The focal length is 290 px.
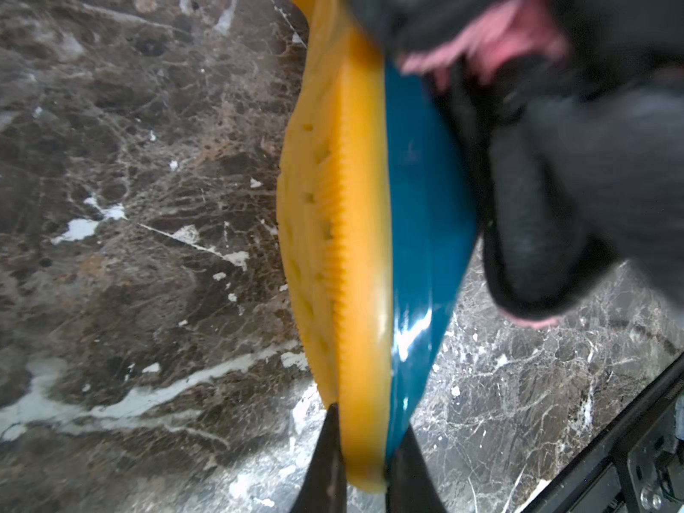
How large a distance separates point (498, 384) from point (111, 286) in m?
0.21

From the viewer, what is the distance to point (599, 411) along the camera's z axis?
20.7cm

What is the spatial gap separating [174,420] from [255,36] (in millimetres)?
170

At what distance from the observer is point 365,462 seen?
0.212 feet

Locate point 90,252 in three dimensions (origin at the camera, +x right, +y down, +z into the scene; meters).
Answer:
(-0.097, -0.002, 0.119)

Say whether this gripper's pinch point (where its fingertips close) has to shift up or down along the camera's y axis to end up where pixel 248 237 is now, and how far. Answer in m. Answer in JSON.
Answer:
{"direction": "up", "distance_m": 0.059}

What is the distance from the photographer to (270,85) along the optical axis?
148 millimetres

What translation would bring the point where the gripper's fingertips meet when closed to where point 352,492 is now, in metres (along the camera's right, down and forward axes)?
(-0.002, 0.059, 0.047)

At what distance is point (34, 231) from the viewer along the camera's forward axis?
0.11m

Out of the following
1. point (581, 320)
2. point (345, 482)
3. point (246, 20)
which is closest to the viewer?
point (345, 482)

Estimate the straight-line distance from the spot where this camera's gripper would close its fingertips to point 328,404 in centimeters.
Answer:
2.1

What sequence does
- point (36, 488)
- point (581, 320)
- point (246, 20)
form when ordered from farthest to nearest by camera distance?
point (581, 320) → point (246, 20) → point (36, 488)

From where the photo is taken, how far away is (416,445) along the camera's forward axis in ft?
0.24

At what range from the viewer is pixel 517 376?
7.19 inches

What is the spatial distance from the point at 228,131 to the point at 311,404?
127 millimetres

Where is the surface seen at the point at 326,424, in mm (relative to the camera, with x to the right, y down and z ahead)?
(-4, 43, 79)

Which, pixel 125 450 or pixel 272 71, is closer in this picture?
pixel 125 450

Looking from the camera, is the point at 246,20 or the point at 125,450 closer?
the point at 125,450

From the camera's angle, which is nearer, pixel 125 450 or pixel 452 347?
pixel 125 450

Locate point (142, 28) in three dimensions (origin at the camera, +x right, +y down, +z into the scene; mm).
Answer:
(-87, -93, 132)

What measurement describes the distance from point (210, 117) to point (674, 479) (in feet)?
1.28

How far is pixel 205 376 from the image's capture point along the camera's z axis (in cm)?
12.7

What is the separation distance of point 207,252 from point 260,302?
0.101 feet

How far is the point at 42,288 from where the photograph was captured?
0.373 ft

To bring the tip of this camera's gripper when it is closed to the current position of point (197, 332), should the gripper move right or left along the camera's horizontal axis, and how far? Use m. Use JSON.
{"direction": "left", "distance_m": 0.068}

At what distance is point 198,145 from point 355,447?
0.13 m

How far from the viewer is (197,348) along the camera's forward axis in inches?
5.00
